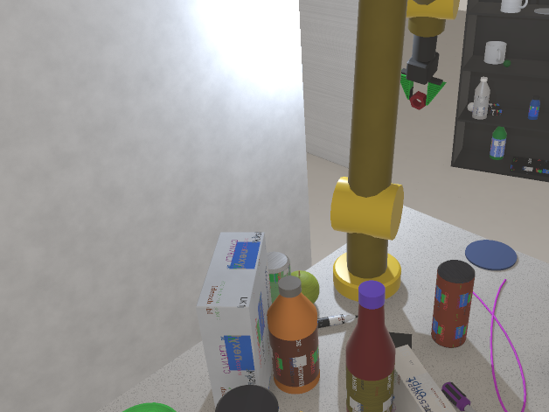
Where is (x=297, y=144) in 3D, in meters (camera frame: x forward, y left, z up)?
(1.375, -0.056, 0.146)

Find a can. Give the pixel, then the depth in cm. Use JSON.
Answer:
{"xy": [452, 303], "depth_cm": 81.0}

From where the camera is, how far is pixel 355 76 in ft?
2.809

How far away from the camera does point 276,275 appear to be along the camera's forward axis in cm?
84.4

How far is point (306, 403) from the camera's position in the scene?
2.604ft

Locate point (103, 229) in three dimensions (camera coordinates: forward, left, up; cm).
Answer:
(108.0, 31.5, -4.4)

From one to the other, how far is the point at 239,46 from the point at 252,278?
1.989ft

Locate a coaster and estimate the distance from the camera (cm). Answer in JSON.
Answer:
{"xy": [490, 254], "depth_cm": 104.3}

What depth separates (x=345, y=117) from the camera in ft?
8.921

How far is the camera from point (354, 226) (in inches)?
35.71

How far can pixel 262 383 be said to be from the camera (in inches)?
30.02

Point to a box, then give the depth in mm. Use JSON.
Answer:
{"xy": [236, 313], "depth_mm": 670}

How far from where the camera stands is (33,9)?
34.29 inches

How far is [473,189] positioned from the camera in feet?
8.489
